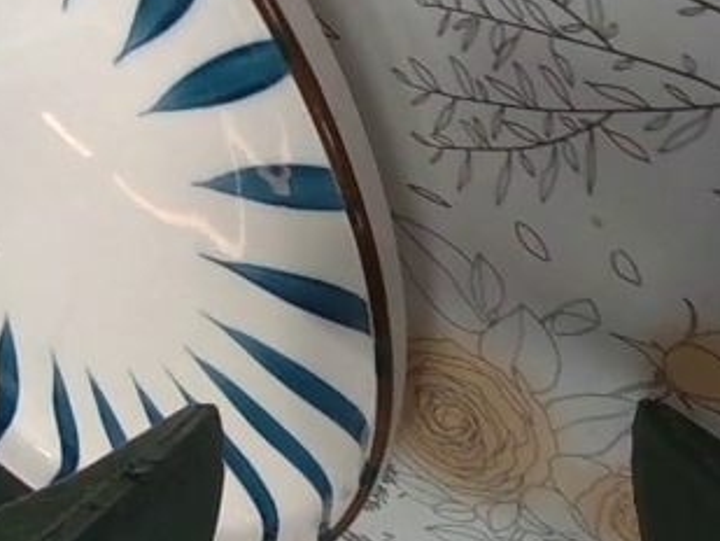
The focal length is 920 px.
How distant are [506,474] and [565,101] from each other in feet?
0.26

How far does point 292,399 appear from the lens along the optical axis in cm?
18.6

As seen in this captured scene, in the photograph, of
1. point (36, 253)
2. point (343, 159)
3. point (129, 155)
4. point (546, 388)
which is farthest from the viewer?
point (36, 253)

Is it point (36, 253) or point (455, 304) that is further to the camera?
point (36, 253)

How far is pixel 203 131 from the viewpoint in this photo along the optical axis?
0.16 m

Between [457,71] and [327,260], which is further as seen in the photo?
[327,260]

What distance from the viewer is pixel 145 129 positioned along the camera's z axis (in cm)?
17.1

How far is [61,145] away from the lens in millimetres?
189

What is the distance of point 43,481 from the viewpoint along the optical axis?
26.0cm

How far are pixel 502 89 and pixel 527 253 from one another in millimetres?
27

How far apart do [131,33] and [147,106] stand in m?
0.01

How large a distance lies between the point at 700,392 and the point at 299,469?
3.56 inches

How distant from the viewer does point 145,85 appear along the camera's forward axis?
0.538 ft

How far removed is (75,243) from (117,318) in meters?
0.02

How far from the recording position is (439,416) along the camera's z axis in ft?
0.58

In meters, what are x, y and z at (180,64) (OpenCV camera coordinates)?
(-0.029, -0.034, 0.156)

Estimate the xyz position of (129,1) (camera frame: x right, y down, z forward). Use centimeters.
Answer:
(-3.8, -4.4, 15.5)

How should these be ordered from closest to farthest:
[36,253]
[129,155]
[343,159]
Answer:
[343,159] < [129,155] < [36,253]

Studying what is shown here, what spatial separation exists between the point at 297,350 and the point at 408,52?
6.5 cm

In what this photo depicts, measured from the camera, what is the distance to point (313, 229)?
0.16 metres

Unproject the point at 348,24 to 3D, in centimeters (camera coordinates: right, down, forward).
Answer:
(-0.2, -3.7, 14.2)

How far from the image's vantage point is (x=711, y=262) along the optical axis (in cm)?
12.6

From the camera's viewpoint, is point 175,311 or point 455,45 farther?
point 175,311
